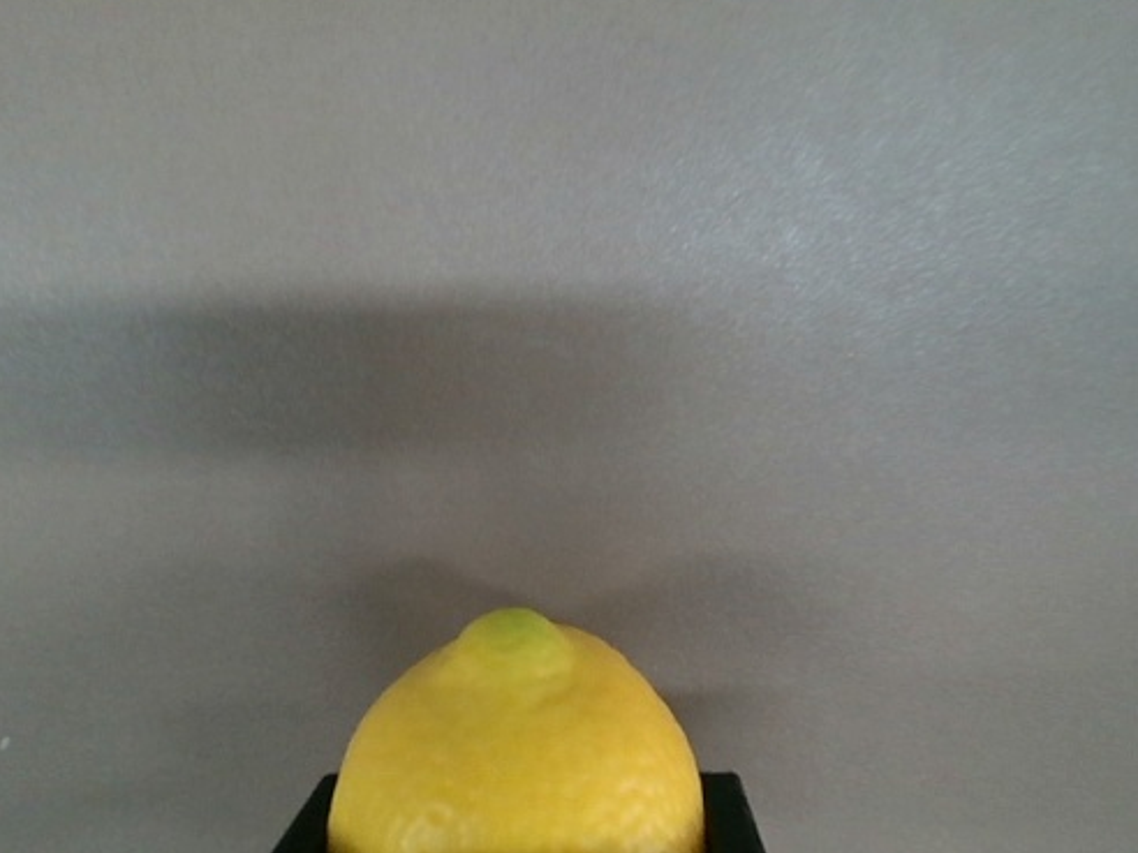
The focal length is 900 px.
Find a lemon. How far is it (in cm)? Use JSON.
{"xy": [519, 847], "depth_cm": 12.3}
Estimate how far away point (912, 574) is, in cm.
18.2
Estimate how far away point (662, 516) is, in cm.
18.0
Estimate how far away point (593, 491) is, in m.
0.179
